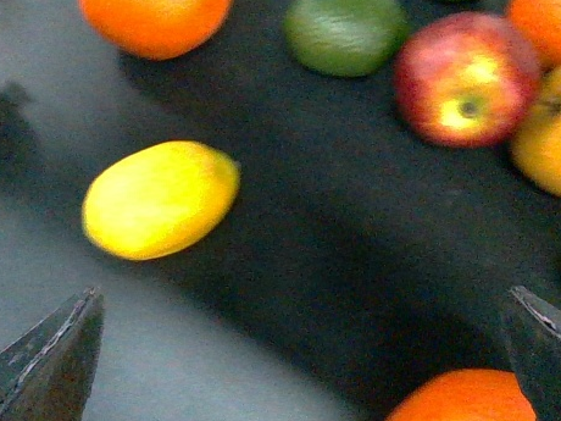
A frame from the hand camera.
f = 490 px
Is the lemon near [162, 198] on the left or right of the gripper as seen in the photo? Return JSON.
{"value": "left"}
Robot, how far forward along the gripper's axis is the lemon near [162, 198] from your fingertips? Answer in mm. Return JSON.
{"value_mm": 127}
